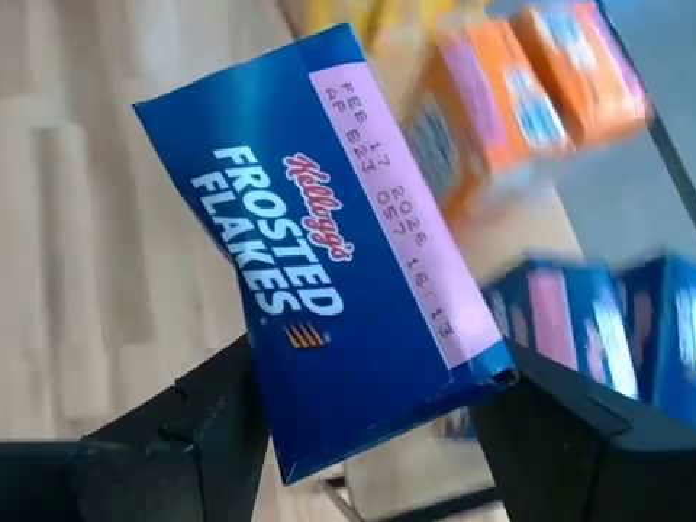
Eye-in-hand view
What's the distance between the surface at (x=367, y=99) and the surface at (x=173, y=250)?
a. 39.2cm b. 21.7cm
a
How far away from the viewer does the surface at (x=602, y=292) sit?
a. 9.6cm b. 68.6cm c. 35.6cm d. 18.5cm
d
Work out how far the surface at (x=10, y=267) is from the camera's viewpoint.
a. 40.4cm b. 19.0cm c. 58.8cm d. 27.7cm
a
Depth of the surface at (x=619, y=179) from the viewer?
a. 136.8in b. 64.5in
b
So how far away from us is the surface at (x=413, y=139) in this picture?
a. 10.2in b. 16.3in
a
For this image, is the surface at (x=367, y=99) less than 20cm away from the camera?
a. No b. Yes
b
